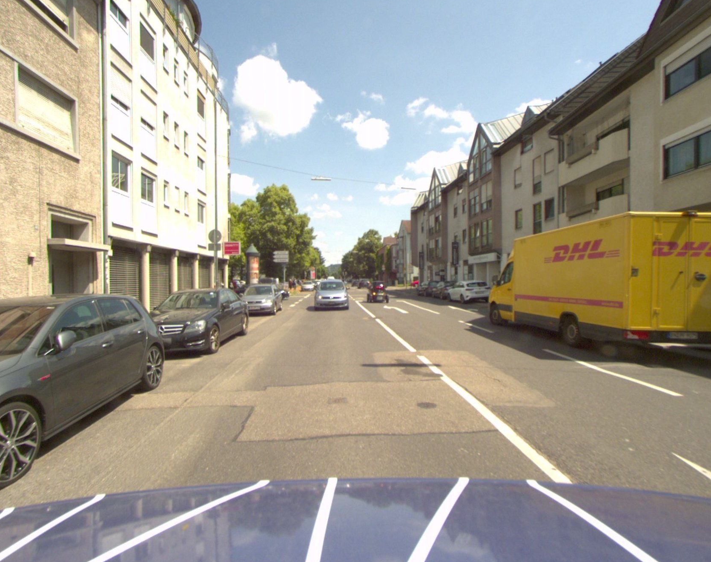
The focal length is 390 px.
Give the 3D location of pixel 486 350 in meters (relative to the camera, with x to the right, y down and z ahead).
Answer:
(2.97, 1.60, 9.07)

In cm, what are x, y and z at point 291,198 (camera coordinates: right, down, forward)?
(-858, -1075, 5059)

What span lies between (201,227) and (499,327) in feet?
48.0

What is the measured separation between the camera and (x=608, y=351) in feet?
30.4

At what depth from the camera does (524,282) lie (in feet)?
35.7

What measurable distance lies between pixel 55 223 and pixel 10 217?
1557mm

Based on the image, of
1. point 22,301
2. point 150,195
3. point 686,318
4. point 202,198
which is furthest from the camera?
point 202,198

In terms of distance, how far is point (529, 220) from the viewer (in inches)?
1004

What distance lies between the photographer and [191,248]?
58.2ft

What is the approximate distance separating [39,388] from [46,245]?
7.47 metres

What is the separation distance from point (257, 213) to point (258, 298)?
35.2 meters

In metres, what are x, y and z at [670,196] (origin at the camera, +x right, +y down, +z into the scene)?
(10.75, -2.89, 14.03)

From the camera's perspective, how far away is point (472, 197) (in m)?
33.3

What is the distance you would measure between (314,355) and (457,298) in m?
19.6

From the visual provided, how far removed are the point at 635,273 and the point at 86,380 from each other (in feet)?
27.4

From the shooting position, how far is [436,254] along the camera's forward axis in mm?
43420

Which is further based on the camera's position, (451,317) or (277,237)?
(277,237)

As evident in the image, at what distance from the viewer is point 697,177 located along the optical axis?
1297 centimetres

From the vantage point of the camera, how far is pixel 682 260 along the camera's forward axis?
704 centimetres

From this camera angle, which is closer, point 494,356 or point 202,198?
point 494,356

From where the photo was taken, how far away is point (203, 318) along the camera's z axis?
8255 millimetres

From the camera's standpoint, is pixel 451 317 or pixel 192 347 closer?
pixel 192 347

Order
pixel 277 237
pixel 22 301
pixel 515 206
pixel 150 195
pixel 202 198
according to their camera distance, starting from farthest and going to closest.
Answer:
pixel 277 237 → pixel 515 206 → pixel 202 198 → pixel 150 195 → pixel 22 301
